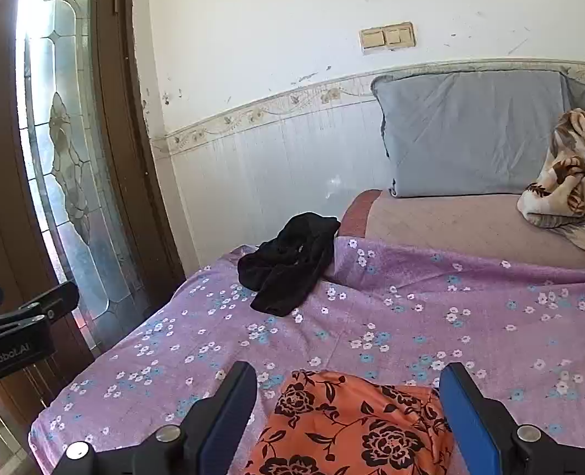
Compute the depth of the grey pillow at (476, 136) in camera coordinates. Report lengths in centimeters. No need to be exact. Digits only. 78
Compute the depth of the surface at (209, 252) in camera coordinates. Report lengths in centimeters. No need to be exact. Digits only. 154
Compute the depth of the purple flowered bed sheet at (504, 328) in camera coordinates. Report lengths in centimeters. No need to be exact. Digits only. 55
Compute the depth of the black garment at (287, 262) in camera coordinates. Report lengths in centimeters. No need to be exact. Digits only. 94
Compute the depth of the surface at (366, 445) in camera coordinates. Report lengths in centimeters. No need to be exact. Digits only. 34
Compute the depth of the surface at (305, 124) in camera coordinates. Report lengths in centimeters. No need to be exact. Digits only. 113
